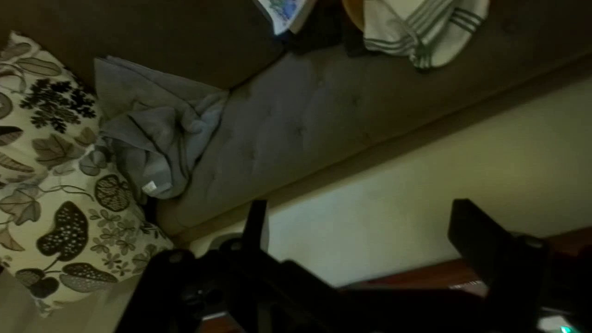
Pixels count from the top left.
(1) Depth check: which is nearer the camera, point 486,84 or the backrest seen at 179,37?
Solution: point 486,84
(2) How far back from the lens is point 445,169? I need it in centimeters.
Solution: around 75.7cm
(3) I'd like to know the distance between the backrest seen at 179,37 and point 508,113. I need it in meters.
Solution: around 0.825m
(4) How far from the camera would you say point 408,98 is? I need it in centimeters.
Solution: around 71.7cm
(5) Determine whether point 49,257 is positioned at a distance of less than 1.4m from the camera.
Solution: yes
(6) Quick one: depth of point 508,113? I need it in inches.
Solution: around 28.8in
